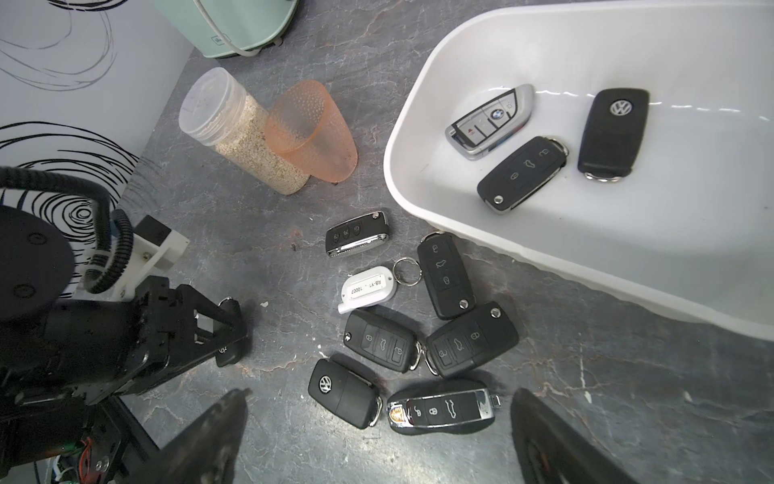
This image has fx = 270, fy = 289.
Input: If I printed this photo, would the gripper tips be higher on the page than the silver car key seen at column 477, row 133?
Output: No.
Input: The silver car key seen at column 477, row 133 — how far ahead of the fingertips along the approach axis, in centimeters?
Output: It's 19.2 cm.
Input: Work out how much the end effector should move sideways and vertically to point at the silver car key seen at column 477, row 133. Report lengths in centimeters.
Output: That's 8.4 cm right and 6.0 cm up.
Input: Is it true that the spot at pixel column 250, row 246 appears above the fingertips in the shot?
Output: Yes.
